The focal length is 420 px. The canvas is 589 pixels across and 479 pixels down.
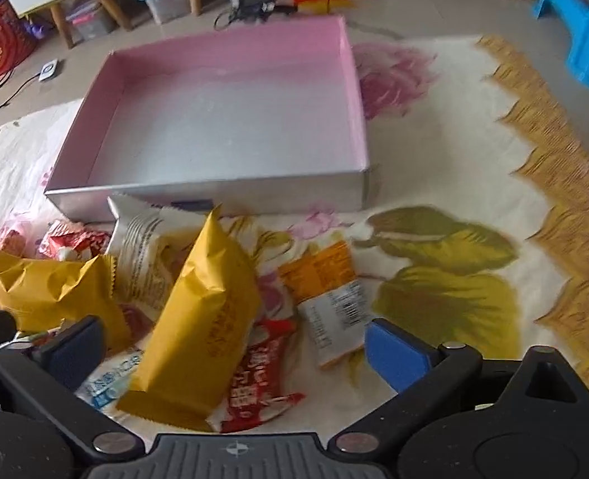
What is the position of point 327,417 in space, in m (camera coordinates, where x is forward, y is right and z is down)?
(0.231, 0.022, 0.106)

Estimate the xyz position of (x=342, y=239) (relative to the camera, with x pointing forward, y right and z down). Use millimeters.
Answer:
(292, 34, 0)

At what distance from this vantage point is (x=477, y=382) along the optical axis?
0.08m

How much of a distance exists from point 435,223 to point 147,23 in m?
1.18

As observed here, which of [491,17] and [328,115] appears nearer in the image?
[328,115]

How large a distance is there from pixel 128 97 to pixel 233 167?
0.17m

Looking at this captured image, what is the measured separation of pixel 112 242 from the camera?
25.0 centimetres

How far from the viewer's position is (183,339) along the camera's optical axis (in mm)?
191

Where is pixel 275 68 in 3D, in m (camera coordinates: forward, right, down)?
(0.394, -0.016, -0.171)

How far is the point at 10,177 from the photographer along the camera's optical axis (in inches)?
15.02

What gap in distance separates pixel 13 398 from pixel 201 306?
0.441 feet

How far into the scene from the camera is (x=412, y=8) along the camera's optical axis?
966 mm

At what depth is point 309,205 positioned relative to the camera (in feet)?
0.97

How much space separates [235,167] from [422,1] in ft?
3.18

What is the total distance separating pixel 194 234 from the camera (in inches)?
10.59

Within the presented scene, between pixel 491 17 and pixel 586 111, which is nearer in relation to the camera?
pixel 586 111

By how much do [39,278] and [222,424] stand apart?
0.15 metres

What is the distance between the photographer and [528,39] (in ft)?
2.85

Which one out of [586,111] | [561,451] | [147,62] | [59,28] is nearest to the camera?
[561,451]

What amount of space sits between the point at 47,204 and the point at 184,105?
16.8 cm

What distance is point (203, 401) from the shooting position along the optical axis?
0.670ft

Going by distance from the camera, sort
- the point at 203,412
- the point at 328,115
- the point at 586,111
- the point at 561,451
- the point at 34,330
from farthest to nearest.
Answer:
the point at 586,111 > the point at 328,115 > the point at 34,330 > the point at 203,412 > the point at 561,451

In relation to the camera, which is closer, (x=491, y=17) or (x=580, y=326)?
(x=580, y=326)
